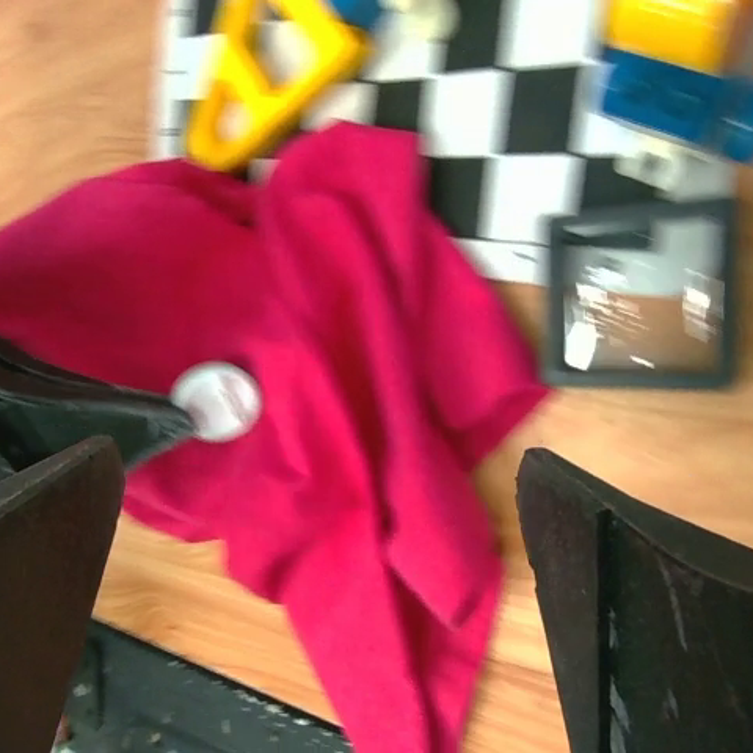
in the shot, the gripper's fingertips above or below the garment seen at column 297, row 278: Below
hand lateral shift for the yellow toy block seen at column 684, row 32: Right by 0.10 m
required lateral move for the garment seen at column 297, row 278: Left
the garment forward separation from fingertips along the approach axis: 0.16 m
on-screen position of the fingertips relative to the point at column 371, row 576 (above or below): Above
